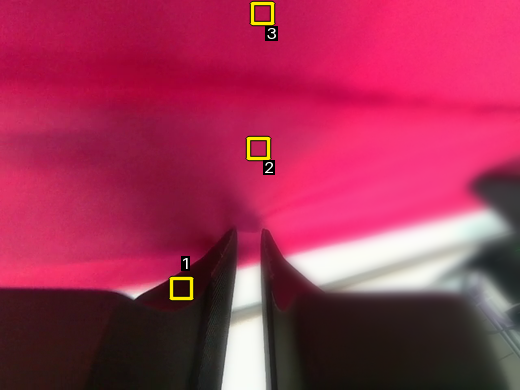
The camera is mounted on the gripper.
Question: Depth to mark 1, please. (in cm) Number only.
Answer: 8

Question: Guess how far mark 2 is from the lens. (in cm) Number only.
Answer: 11

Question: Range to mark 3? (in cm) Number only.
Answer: 8

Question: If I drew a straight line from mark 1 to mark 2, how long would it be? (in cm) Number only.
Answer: 6

